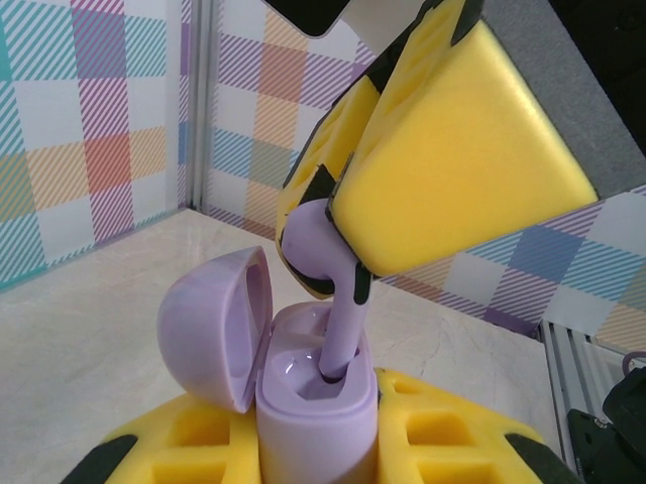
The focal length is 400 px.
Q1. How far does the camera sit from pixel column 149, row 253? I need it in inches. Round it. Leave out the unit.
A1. 26

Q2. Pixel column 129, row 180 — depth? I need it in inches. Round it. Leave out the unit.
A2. 28

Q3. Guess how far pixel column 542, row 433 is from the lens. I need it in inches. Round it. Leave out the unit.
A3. 19

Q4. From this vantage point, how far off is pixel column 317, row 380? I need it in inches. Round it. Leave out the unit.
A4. 3

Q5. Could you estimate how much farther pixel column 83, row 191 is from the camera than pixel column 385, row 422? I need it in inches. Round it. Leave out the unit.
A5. 22

